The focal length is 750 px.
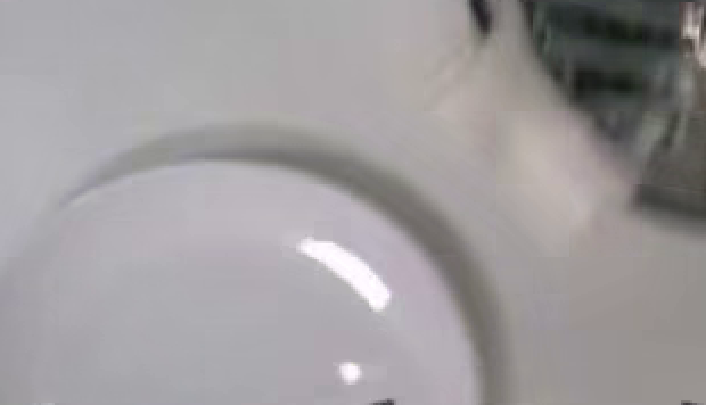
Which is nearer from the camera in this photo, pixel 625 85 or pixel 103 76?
pixel 625 85

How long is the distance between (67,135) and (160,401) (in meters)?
0.17

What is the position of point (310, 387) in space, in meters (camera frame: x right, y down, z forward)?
(-0.025, 0.120, 0.491)

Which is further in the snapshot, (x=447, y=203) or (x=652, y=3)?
(x=447, y=203)

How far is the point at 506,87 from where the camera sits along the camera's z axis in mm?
477

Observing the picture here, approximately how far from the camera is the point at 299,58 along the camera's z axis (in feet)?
1.58

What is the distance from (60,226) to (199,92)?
0.11 metres

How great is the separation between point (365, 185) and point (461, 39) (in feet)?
0.36

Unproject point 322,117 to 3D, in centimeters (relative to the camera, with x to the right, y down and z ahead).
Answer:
(-1.6, -5.3, 48.4)

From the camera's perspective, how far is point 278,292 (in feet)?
1.59

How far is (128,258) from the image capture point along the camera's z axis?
48.3 cm

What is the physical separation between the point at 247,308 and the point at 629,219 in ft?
0.84

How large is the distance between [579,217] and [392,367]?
158mm

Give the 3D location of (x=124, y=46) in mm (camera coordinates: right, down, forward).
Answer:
(-132, -92, 486)

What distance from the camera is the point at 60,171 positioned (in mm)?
492

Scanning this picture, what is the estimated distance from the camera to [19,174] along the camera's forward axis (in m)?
0.49

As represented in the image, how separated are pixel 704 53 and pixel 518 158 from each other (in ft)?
0.55

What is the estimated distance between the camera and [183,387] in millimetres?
494

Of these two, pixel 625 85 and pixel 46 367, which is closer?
pixel 625 85

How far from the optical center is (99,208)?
0.47m

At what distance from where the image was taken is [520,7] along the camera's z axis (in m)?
0.33
